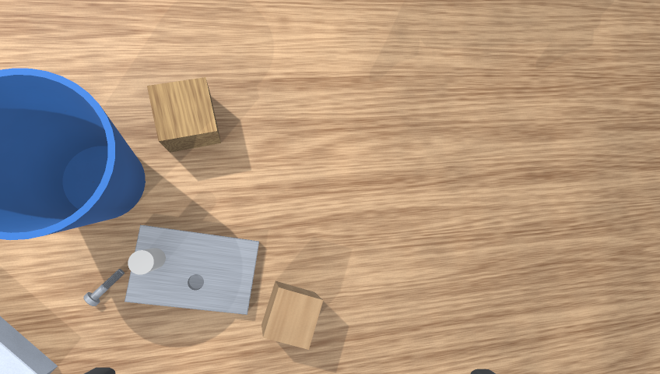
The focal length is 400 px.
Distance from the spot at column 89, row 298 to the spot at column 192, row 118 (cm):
12.7
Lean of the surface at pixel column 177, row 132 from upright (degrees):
89
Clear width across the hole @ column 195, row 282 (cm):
1.0
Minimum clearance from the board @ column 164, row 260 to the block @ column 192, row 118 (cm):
5.1
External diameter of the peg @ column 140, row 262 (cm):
1.4
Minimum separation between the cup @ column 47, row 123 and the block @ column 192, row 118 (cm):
1.6
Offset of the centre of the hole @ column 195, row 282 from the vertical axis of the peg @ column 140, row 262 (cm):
3.0
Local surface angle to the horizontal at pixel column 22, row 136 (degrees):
83
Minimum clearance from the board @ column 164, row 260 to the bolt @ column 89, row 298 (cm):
0.4
